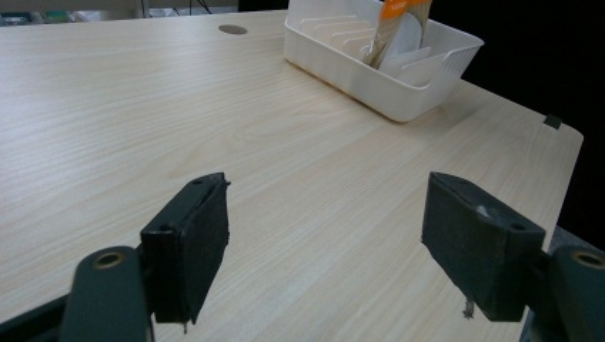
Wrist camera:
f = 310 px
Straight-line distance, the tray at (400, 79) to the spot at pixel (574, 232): 112.4 cm.
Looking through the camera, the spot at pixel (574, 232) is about 104.8 cm away.
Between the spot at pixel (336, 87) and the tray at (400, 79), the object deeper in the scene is the spot at pixel (336, 87).
